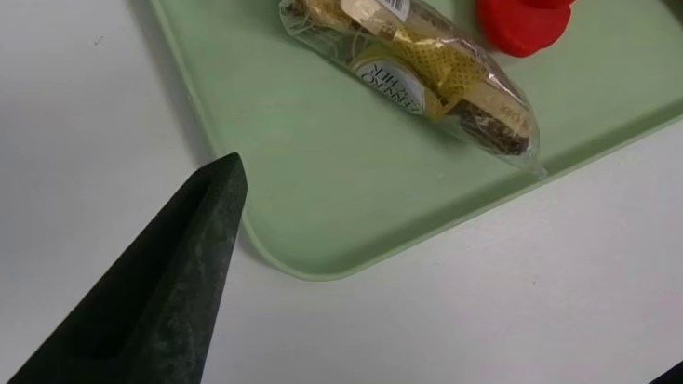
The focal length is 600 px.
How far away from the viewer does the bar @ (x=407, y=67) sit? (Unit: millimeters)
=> 230 mm
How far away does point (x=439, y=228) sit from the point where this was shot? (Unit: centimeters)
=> 26.6 cm
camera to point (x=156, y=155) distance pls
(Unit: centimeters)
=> 24.2 cm
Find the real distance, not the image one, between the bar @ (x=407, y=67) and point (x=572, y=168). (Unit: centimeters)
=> 10.6 cm
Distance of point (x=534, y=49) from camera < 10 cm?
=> no
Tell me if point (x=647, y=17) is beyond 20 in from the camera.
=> no
